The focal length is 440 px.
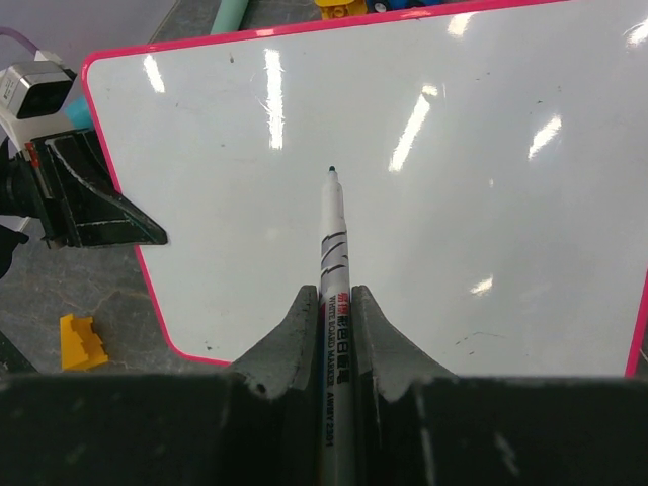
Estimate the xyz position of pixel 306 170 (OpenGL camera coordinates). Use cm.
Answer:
(-1.3, 5.3, -32.0)

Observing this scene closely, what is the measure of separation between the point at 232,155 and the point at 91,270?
364mm

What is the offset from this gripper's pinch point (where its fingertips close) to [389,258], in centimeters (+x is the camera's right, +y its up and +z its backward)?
(4.4, 0.6, -17.6)

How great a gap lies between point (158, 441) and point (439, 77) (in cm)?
27.1

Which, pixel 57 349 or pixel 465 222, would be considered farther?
pixel 57 349

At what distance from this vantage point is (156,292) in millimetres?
439

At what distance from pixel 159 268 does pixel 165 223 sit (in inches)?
2.11

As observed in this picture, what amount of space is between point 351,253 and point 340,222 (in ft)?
0.587

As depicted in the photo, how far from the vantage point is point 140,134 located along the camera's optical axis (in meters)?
0.362

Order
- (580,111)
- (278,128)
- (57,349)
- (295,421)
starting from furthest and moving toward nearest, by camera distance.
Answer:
(57,349), (278,128), (580,111), (295,421)

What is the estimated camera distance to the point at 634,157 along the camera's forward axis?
23.3 cm

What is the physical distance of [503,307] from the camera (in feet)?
1.010

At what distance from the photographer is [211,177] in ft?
1.166

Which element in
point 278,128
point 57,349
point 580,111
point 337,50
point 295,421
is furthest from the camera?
point 57,349

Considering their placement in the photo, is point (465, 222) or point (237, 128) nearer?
point (465, 222)

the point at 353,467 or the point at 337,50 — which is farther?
the point at 337,50

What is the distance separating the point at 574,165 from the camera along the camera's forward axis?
254 mm

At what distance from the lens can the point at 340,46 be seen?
0.272m

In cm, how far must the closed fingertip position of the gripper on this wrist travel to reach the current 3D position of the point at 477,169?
17.2

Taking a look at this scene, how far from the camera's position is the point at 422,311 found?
33.6cm

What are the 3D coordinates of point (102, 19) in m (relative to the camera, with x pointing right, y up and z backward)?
(-0.342, 0.346, -0.688)

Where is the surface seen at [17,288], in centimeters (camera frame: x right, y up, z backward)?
(-43.1, -6.4, -62.9)

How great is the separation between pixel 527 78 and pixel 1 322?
70.6cm

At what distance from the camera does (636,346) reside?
11.05 inches

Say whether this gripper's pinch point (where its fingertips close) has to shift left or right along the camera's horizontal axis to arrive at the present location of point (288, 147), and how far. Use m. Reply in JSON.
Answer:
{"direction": "left", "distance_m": 0.031}

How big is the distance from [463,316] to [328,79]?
0.195m

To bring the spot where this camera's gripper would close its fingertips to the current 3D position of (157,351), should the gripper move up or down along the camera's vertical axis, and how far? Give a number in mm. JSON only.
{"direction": "down", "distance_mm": 110}
